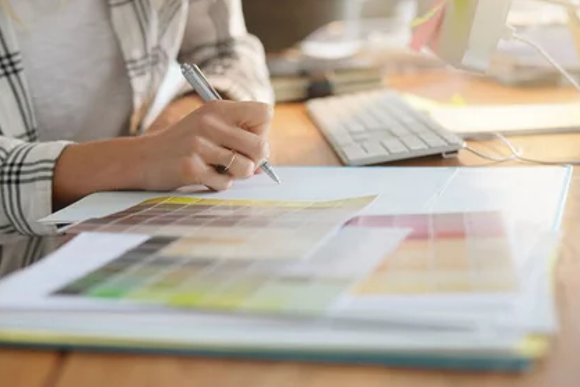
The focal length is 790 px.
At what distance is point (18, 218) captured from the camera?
27.1 inches

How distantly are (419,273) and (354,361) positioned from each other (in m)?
0.07

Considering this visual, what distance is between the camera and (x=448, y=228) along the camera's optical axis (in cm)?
50

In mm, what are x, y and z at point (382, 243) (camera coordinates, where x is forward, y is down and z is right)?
(477, 30, 56)

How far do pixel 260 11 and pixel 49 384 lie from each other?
44.8 inches

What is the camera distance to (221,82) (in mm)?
944

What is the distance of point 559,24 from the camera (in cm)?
123

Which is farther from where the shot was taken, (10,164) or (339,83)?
(339,83)

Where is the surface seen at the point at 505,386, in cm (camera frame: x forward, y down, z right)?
(35, 9, 10)

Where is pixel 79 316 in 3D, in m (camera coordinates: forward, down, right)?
(0.41, 0.06, -0.11)

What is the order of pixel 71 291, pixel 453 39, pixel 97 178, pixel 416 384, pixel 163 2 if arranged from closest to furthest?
pixel 416 384, pixel 71 291, pixel 97 178, pixel 453 39, pixel 163 2

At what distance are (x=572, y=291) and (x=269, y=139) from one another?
0.51 m

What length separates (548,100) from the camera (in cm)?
103

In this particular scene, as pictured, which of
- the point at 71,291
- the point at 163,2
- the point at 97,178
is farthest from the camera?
the point at 163,2

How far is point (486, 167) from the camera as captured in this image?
28.0 inches

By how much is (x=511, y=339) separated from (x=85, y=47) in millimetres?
739

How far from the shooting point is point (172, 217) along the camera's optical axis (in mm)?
570

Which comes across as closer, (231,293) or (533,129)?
(231,293)

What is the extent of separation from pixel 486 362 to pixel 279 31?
1.14 meters

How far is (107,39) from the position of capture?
3.20 feet

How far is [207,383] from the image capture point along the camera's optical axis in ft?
1.21

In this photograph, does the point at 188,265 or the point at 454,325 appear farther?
the point at 188,265

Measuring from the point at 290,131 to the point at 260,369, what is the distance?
59 cm
